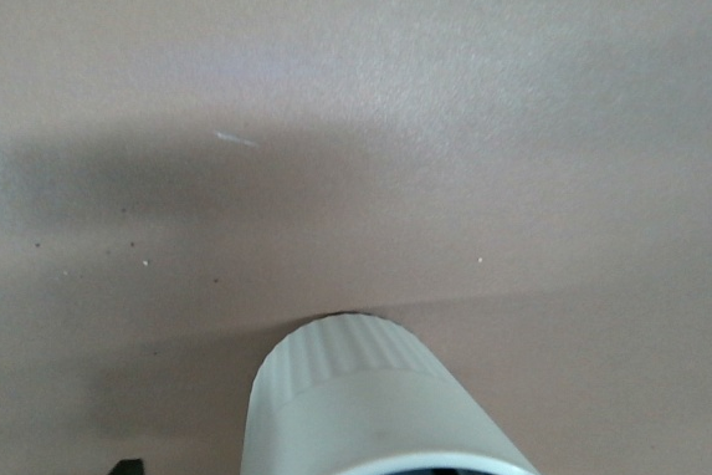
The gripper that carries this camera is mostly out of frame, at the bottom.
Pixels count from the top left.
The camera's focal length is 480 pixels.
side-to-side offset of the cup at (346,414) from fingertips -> right 2 centimeters
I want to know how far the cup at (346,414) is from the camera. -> 12 centimeters
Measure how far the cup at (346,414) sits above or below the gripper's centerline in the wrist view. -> up 3 centimeters
